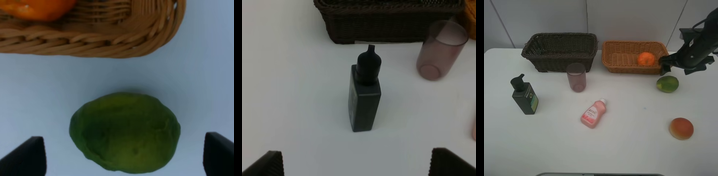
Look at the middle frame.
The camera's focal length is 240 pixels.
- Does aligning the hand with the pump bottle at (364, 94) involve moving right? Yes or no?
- yes
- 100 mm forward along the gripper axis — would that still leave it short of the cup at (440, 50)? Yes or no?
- yes
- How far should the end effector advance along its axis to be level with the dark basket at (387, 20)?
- roughly 404 mm
